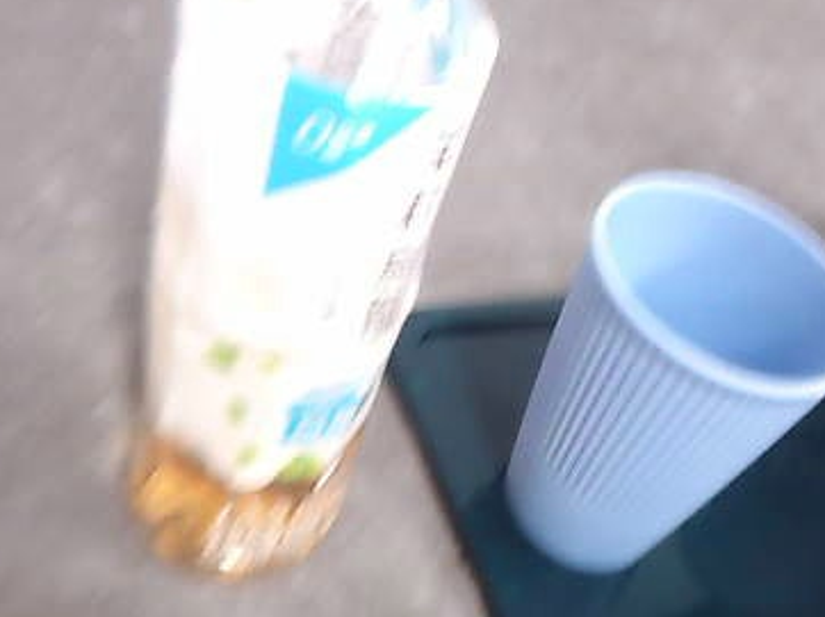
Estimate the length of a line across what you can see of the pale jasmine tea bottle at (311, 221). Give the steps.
Real size ≈ 6.0 cm
Opposite edges: (155, 203), (429, 236)
Size in pixels = √((429 - 155)² + (236 - 203)²) = 276 px
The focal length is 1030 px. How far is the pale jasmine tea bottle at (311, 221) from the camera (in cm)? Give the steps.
Depth = focal length · real size / size in pixels = 1030 · 6.0 / 276 = 22.4 cm
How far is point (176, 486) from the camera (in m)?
0.281
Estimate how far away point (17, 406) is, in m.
0.327
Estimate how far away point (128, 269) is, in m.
0.376
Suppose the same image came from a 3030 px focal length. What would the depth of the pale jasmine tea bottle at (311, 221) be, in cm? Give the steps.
Depth = focal length · real size / size in pixels = 3030 · 6.0 / 276 = 65.9 cm
